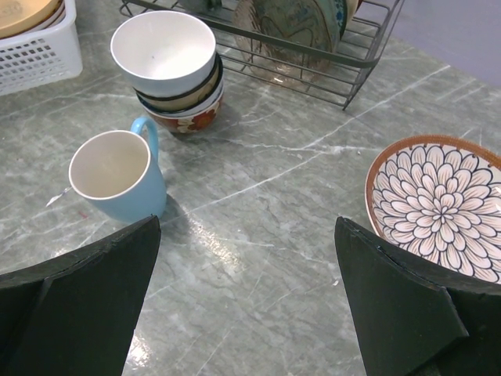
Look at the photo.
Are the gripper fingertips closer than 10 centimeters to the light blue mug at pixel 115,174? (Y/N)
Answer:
N
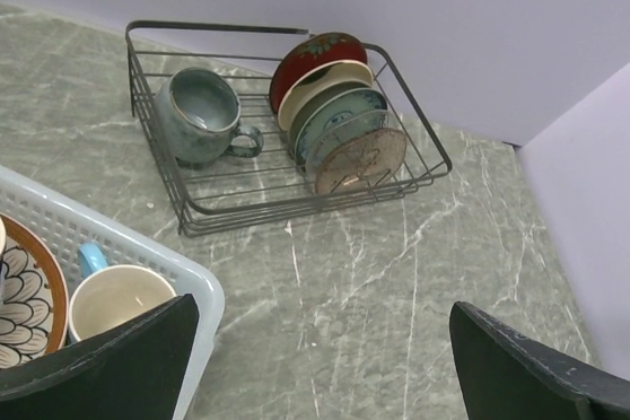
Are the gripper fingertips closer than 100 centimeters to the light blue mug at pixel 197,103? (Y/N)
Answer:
Y
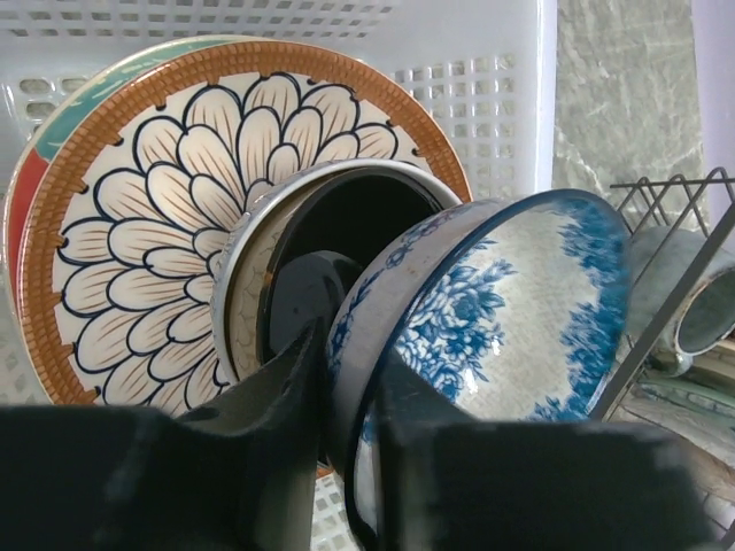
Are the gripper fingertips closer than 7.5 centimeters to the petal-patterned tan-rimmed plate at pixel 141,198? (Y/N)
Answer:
N
